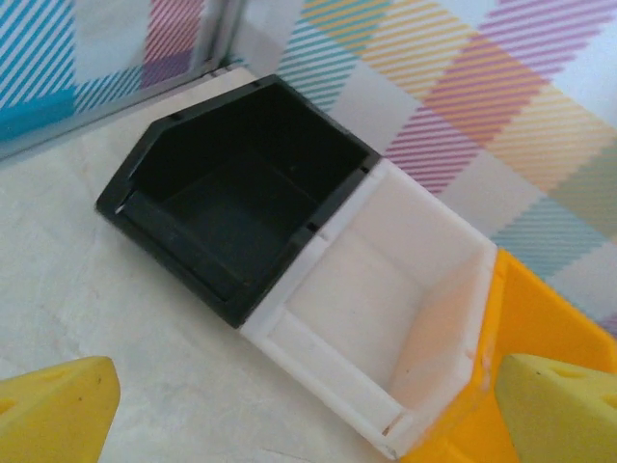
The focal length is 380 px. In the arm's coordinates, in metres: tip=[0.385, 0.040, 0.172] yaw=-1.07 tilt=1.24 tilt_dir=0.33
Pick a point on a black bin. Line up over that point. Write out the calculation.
Black bin: at (174, 260)
Where the gripper would land: below the picture
Error right in the picture ≈ -0.032 m
Error up in the picture ≈ 0.110 m
Picture right, in the arm's axes = (cos(yaw), sin(yaw)) = (cos(-1.07), sin(-1.07)) = (0.480, -0.877)
Picture up, in the arm's axes = (-sin(yaw), cos(yaw)) = (0.877, 0.480)
Move = error right × picture right + error up × picture up = -0.032 × (0.480, -0.877) + 0.110 × (0.877, 0.480) = (0.081, 0.081) m
Goal = tip + move = (0.385, 0.040) + (0.081, 0.081) = (0.466, 0.121) m
Distance to move = √(0.081² + 0.081²) = 0.115 m
Lined up before the move (within 0.02 m)? 0.115 ≥ 0.02, so no
